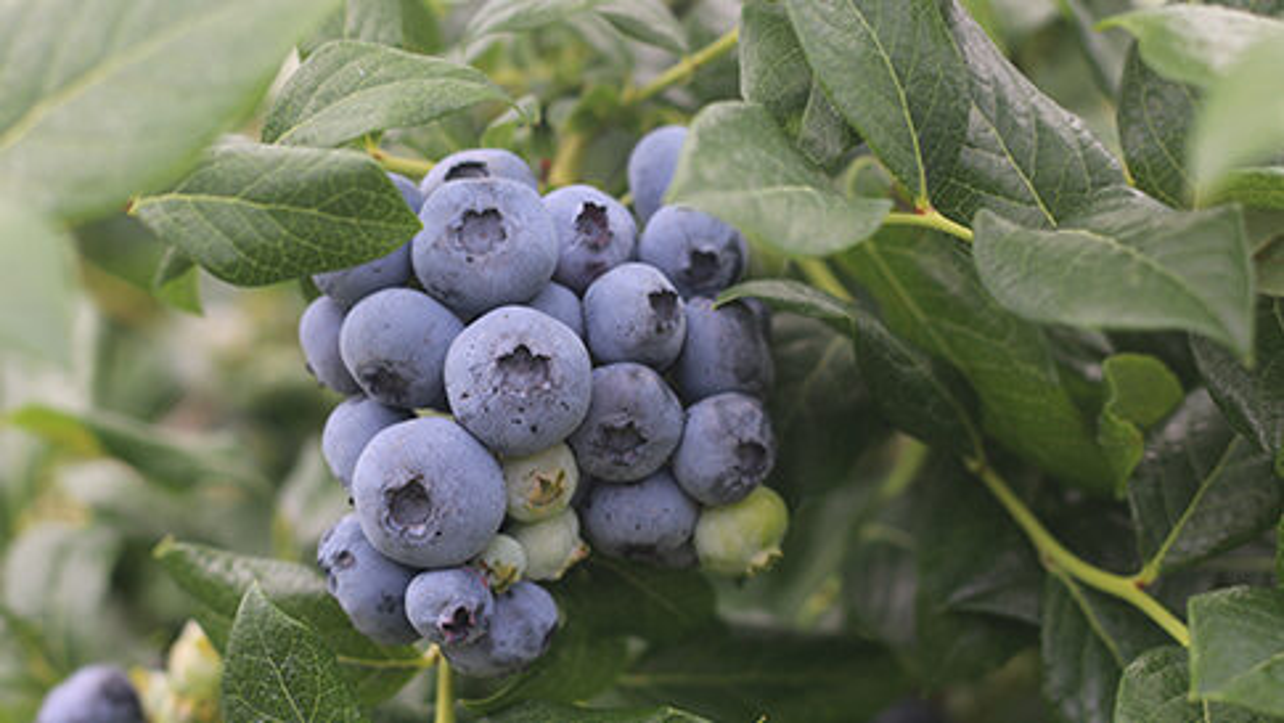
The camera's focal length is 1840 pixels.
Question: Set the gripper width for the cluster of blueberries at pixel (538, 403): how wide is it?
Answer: 2.4 inches

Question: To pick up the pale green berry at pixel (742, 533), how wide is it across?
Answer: 0.5 inches

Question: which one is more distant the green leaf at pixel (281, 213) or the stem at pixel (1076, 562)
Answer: The stem

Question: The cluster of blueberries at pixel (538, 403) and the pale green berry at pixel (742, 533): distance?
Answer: 1.4 inches

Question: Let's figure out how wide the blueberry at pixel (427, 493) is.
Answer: 0.7 inches

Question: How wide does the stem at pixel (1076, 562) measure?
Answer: 0.1 inches

